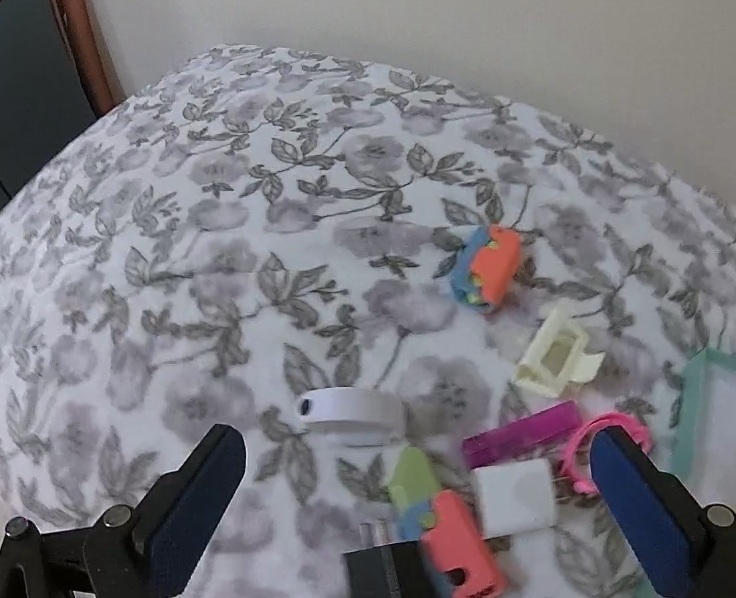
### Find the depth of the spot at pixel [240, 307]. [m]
Approximately 0.311 m

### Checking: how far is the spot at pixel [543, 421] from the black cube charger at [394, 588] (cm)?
Approximately 13.9 cm

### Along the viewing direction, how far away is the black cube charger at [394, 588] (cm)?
Approximately 16.4 cm

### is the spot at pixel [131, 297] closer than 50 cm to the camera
Yes

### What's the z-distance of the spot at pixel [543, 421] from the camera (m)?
Approximately 0.236 m

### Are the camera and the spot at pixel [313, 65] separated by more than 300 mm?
Yes

